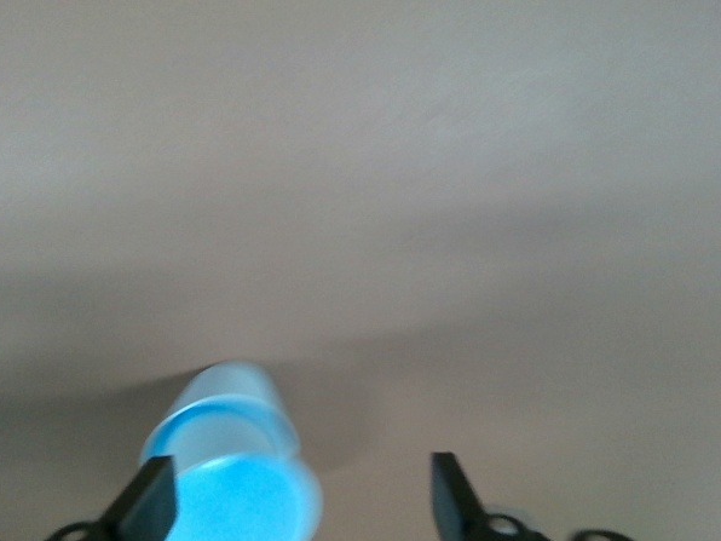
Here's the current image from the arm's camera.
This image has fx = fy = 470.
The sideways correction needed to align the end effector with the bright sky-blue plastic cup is 1.1 in to the left.
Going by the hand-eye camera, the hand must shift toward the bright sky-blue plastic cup down.
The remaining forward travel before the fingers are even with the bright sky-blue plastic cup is 1.4 in.
